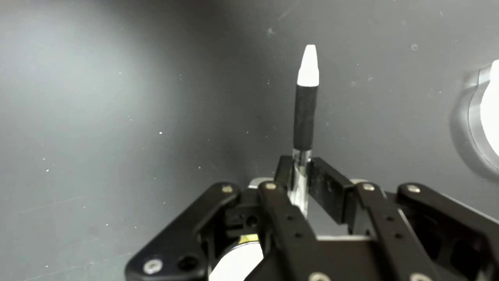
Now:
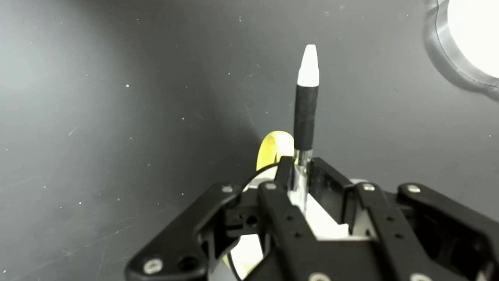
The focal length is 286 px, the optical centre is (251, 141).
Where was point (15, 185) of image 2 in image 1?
[64, 202]
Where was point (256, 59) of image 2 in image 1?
[274, 121]
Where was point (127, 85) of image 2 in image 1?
[160, 132]
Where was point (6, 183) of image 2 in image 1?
[58, 199]
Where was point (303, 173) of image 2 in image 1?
moved
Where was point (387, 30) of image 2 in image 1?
[412, 106]
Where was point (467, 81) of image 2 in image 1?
[489, 169]
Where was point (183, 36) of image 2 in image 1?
[215, 94]
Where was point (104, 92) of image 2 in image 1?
[141, 136]
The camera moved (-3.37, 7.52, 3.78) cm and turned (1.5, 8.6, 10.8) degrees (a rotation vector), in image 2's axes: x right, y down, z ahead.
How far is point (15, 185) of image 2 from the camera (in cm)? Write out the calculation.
In image 1: (64, 202)
Lens distortion: small
Without the rotation = (64, 202) rotated by (-1.5, -8.6, -10.8) degrees = (12, 260)
Disparity in y = 260 - 185 = 75 px
Pixels from centre = 260 - 141 = 119 px
Depth = (focal length × move down - pixels from centre × move ahead) / disparity = (286 × 7.52 - 119 × 3.78) / 75 = (2150.72 - 449.82) / 75 = 1700.9 / 75 = 22.7 cm
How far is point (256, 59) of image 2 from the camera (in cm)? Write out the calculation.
In image 1: (274, 121)
Lens distortion: small
Without the rotation = (274, 121) rotated by (-1.5, -8.6, -10.8) degrees = (228, 129)
Disparity in y = 129 - 59 = 70 px
Pixels from centre = 129 - 141 = -12 px
Depth = (focal length × move down - pixels from centre × move ahead) / disparity = (286 × 7.52 - (-12) × 3.78) / 70 = (2150.72 - (-45.36)) / 70 = 2196.08 / 70 = 31.4 cm
